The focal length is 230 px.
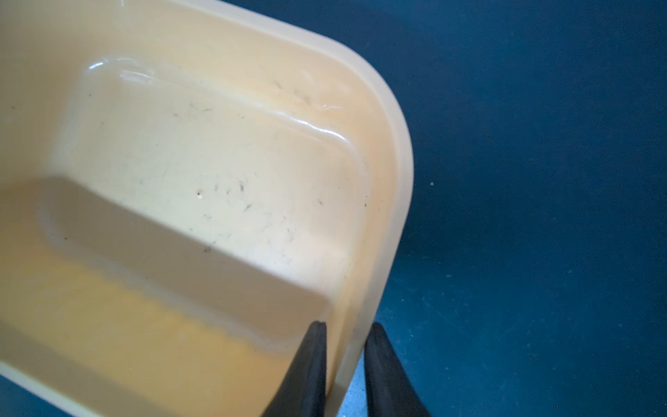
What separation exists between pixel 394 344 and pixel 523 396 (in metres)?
0.078

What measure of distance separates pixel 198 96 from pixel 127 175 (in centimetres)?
7.2

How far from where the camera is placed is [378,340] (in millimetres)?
80

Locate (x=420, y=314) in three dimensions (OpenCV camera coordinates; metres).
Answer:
(0.050, 0.063, 0.145)

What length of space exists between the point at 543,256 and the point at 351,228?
0.115 metres

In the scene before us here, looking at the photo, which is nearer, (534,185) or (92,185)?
(534,185)

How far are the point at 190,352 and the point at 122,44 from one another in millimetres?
180

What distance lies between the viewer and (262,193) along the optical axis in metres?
0.153

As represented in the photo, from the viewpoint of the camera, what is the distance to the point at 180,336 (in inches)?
5.48

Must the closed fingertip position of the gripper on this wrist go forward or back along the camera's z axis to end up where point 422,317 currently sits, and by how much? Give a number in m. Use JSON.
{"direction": "forward", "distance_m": 0.049}

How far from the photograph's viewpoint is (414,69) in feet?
0.499

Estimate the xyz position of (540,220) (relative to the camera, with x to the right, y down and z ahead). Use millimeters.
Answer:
(120, 9, 140)

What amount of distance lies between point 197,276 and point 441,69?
0.203 metres

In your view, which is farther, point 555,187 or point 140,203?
point 140,203

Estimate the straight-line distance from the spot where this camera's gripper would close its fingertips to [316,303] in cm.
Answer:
5.4

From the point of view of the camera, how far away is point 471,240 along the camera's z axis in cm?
14.4

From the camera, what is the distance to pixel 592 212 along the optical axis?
13.7 centimetres

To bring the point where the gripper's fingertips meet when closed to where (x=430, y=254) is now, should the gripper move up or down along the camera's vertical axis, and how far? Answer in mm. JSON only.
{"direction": "up", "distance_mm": 22}

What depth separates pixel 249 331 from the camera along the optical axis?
148 mm

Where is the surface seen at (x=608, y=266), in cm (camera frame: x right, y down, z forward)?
(15.6, 3.4, 13.5)

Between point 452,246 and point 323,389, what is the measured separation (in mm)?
108

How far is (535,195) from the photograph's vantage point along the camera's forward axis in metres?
0.141

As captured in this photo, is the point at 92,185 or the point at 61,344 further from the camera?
the point at 92,185

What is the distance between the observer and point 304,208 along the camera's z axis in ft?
0.492

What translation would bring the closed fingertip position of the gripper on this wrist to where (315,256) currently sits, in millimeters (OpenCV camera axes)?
(-16, -20, 53)
